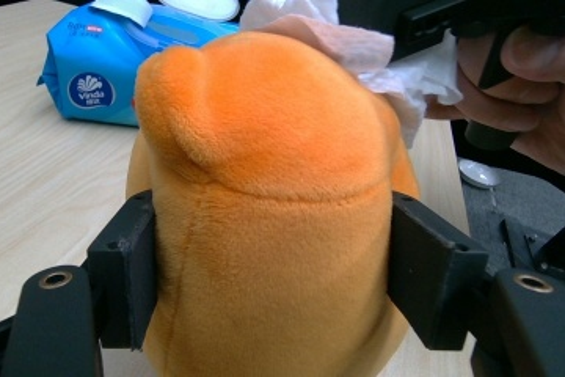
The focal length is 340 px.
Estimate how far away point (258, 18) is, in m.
0.110
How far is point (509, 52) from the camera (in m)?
0.119
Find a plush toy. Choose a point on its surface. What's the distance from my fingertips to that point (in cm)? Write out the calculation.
Where the fingertips would meet: pixel (267, 211), depth: about 11.4 cm
Plush toy: pixel (267, 189), depth: about 6.7 cm
Ahead = object depth - fingertip depth = 6.7 - 11.4 = -4.7 cm
Right of the fingertips: about -0.4 cm
Down from the fingertips: about -0.7 cm
Total distance = sqrt(ahead^2 + right^2 + down^2) = sqrt((-4.7)^2 + (-0.4)^2 + (-0.7)^2) = 4.8 cm
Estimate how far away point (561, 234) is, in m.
1.110
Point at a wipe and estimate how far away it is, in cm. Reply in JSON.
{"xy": [377, 54], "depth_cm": 9.6}
